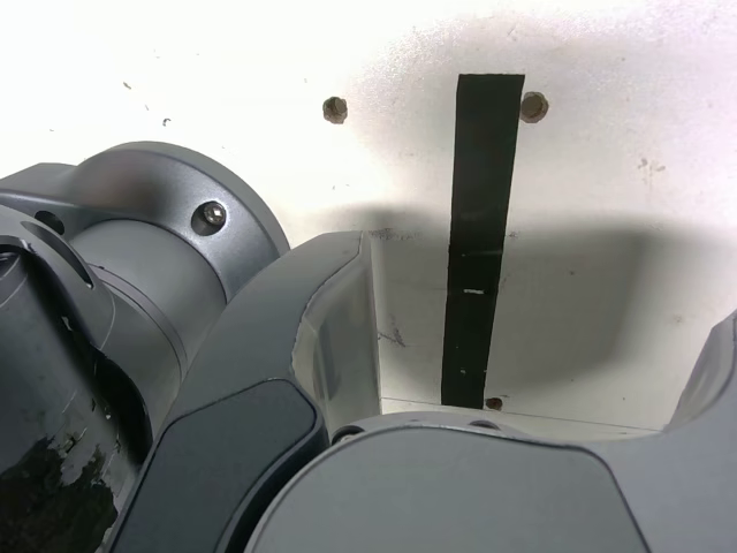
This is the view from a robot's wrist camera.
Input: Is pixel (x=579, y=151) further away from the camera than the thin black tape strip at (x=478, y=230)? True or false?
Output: false
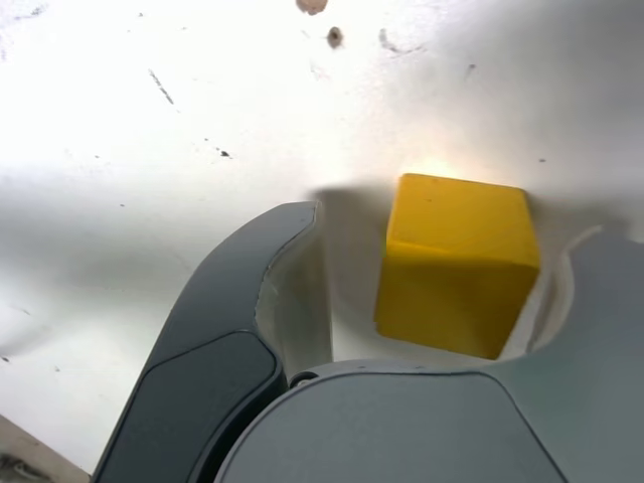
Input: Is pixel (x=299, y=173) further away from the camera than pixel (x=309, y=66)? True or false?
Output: true
